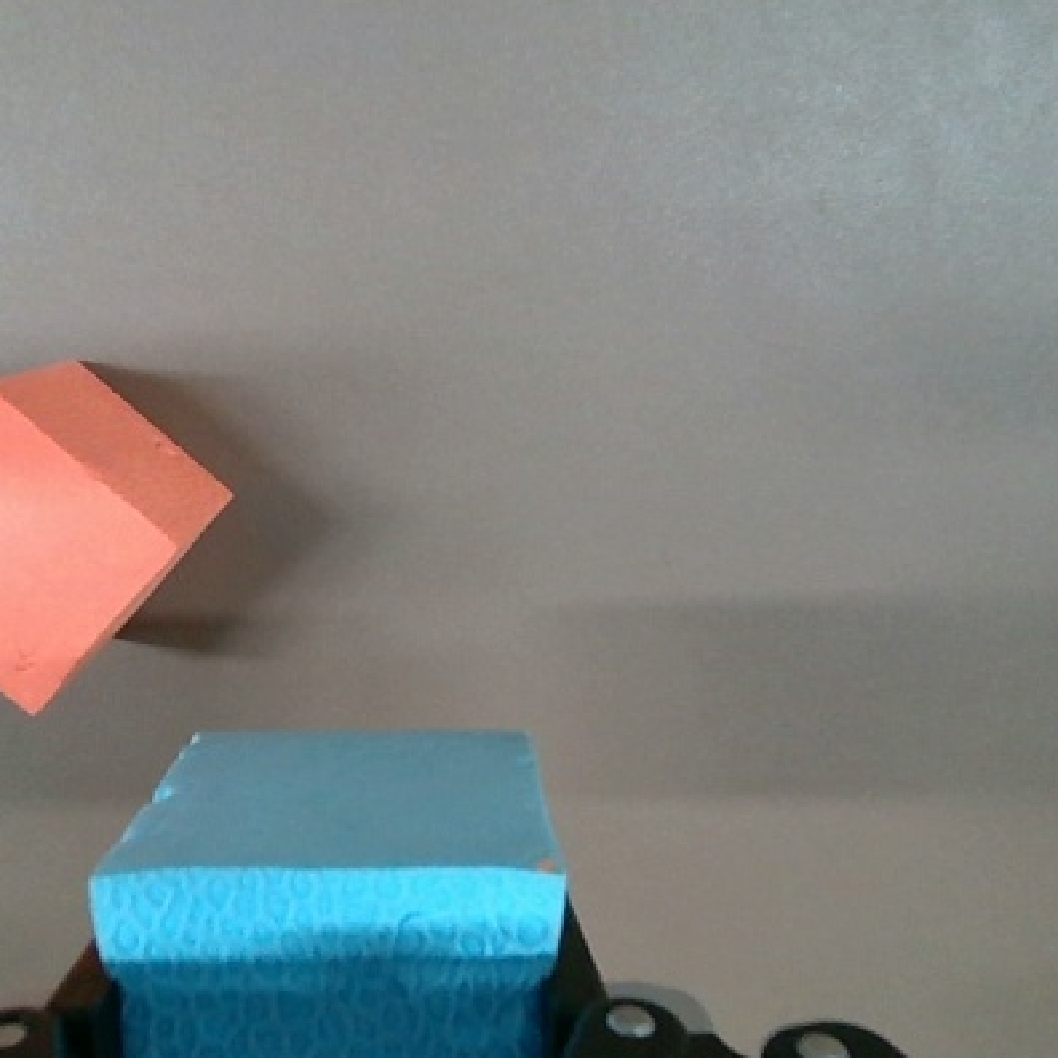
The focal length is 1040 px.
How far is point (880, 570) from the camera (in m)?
0.29
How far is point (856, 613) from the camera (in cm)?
29.8
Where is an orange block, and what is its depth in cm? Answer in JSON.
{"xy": [54, 503], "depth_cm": 24.2}
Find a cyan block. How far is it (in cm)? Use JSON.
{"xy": [329, 909], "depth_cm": 12.0}
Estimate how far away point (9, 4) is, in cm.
26.9
